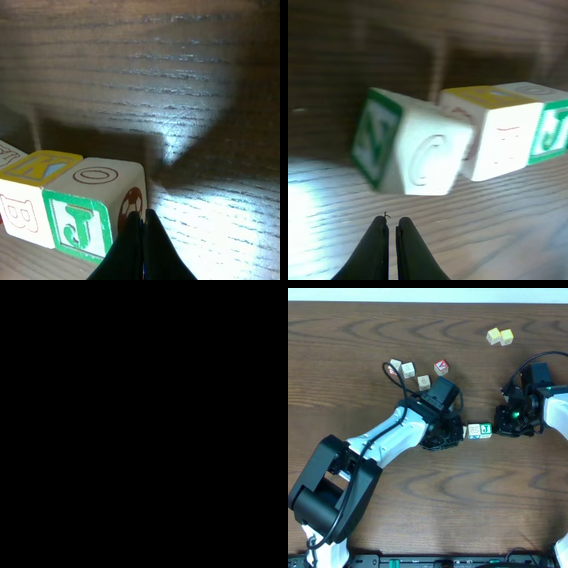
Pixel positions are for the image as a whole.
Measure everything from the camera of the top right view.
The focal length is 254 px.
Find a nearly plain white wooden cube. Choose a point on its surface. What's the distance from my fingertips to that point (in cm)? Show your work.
Where the fingertips would meet: at (390, 230), depth ≈ 9.5 cm
Nearly plain white wooden cube: at (410, 152), depth ≈ 7.8 cm
Forward = object depth − fingertip depth = 7.8 − 9.5 = -1.7 cm
Right of the fingertips ≈ 0.6 cm
Down from the fingertips ≈ -3.0 cm
Straight-line distance = √(forward² + right² + down²) = √((-1.7)² + 0.6² + (-3.0)²) = 3.5 cm
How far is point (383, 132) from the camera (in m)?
0.082
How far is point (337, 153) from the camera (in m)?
0.102
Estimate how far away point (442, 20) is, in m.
0.100
